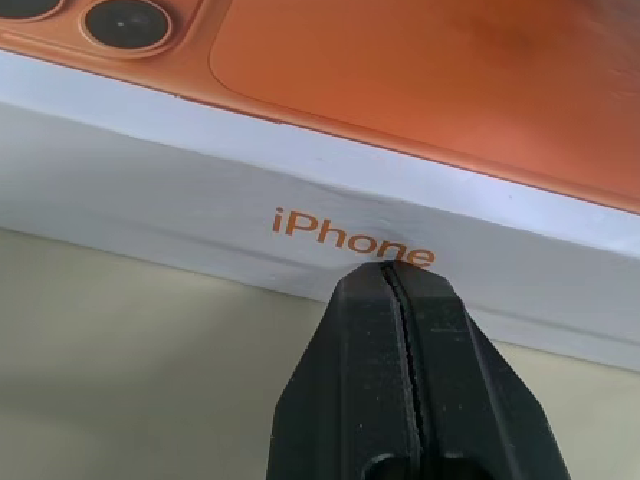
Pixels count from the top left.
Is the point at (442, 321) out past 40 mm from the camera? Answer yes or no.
yes

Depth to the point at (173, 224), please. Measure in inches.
4.0 in

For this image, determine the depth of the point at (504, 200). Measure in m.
0.087 m

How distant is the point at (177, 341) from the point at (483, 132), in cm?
6.9 cm

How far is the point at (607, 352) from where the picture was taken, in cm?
11.8 cm

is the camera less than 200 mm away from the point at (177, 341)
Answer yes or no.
yes

